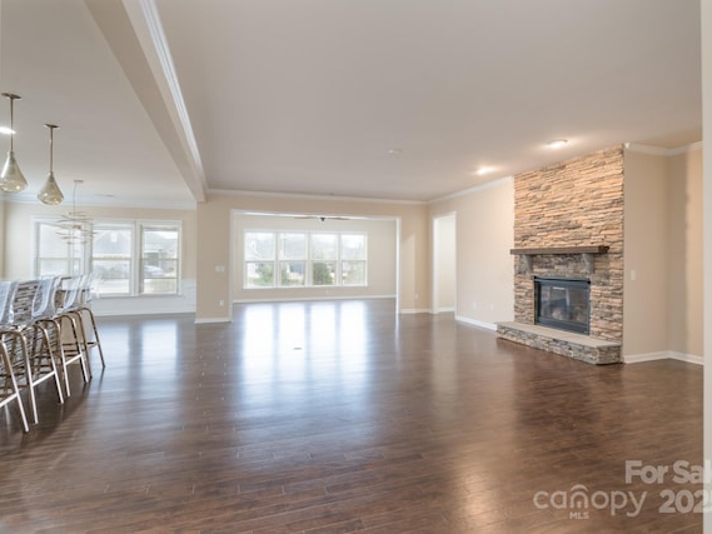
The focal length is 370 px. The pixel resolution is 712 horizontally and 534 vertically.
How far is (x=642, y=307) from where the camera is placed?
16.1ft

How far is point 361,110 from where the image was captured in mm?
3643

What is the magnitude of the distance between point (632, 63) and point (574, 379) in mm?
3056

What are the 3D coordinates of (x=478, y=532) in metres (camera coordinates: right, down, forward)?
(0.59, 1.27, 1.79)

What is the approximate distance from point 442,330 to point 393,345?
1594mm

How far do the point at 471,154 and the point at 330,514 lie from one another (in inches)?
181

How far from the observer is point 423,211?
9330 millimetres

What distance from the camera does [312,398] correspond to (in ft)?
11.5

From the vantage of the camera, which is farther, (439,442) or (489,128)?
(489,128)

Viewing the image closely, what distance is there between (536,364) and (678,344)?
2072 millimetres

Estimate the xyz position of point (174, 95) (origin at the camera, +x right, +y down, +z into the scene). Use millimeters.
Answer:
(-1527, -1440, 3117)

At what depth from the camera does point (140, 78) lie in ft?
8.28

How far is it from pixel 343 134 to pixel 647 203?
4.06m

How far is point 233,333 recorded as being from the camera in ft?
21.7

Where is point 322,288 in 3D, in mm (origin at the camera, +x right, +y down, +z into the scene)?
(-1112, 702, 12174)

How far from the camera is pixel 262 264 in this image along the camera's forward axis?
1166 cm

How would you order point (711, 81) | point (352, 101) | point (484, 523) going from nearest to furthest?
point (711, 81) < point (484, 523) < point (352, 101)

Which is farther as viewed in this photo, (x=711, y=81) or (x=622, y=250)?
(x=622, y=250)

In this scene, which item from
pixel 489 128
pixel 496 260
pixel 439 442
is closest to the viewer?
pixel 439 442

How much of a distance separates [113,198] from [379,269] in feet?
25.7

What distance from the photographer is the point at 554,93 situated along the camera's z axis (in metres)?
3.26

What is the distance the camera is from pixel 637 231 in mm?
4825

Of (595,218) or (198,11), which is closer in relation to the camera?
(198,11)
